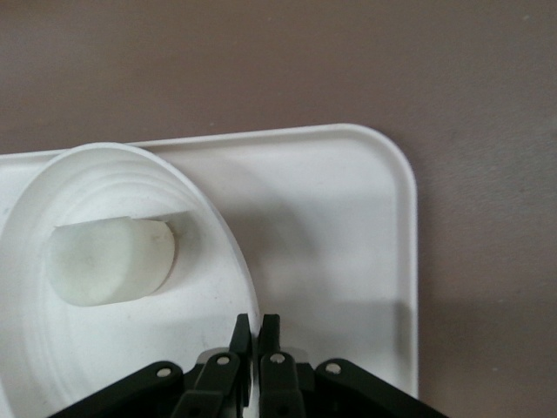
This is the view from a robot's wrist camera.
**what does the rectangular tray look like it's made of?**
it looks like smooth white plastic.

**So how far away from us is the tray at pixel (x=349, y=227) in this picture?**
The tray at pixel (x=349, y=227) sits about 0.169 meters away.

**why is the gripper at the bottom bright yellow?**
it's not yellow, the gripper is black.

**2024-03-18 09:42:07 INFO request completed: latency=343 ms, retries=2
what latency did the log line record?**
it recorded a latency of 343 ms.

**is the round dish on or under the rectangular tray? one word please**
on

**Is the plate at pixel (x=209, y=219) further away from the camera than the spot at pixel (x=108, y=259)? Write 1 for yes and 0 for no.**
1

